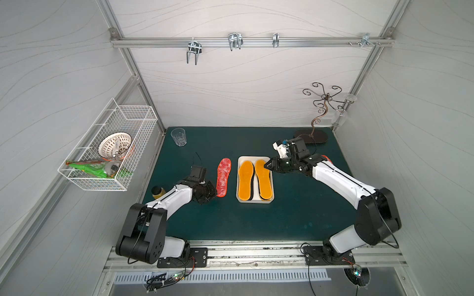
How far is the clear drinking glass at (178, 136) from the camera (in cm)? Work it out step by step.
Physical size ≈ 12.0 cm
Edge pixels: (177, 127), (179, 146)
Apparent size = √((179 − 177)² + (146 − 127)²) = 19 px
Focal length ≈ 180 px
Depth = focal length × physical size ÷ apparent size = 180 × 12.0 ÷ 19 = 113.7 cm
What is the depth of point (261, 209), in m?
0.897
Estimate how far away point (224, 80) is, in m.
0.988
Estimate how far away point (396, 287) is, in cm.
71.1
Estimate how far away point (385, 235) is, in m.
0.451
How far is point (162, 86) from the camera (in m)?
1.014
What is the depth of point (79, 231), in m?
0.618
